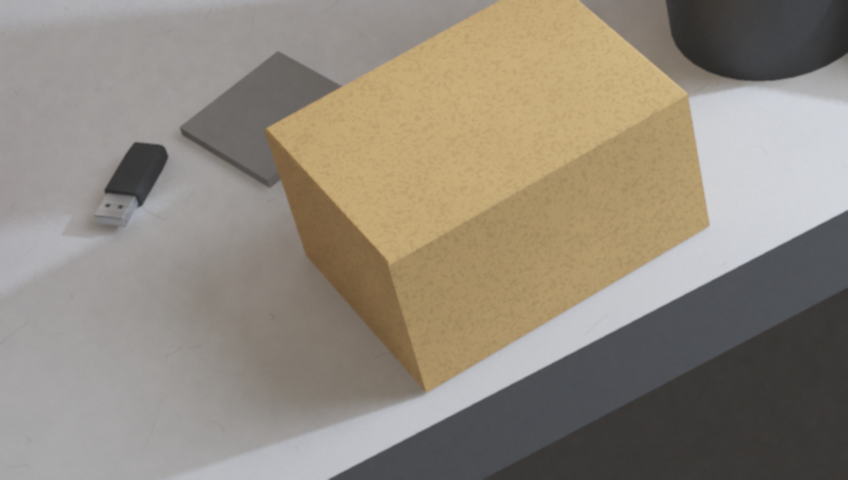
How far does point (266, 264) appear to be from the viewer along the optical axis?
871mm

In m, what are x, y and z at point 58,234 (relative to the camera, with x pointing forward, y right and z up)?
(0.904, -0.135, 0.002)

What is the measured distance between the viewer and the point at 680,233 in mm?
833

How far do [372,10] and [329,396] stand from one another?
0.20m

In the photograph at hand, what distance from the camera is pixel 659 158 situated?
2.647 feet

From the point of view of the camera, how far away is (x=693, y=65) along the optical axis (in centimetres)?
90.0

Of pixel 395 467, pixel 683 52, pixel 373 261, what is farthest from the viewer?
pixel 683 52

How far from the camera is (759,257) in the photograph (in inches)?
21.48

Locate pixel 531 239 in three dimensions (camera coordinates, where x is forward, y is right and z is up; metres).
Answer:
(0.796, 0.035, 0.000)

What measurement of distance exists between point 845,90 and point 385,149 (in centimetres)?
17.8

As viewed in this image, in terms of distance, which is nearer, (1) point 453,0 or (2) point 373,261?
(2) point 373,261

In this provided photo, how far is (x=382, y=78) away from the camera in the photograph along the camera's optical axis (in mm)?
832

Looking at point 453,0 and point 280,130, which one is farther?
point 453,0

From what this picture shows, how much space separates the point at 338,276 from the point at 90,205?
0.12 meters

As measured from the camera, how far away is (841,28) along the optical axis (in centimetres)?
87.8

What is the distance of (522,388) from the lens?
0.53 meters

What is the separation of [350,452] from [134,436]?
77 millimetres
